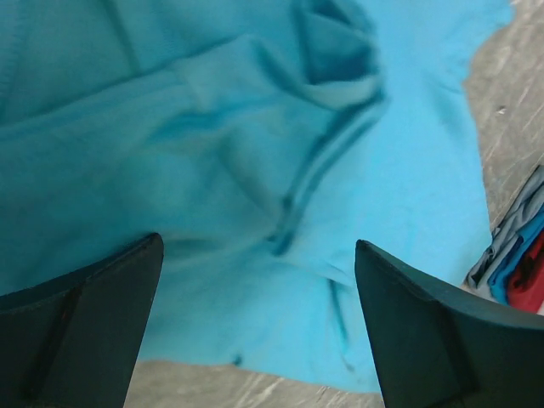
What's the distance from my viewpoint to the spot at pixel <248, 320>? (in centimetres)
22.6 cm.

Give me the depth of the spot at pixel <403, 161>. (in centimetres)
26.9 cm.

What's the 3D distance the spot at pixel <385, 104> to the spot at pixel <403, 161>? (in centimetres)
6.9 cm.

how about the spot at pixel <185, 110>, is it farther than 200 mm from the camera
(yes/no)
No.

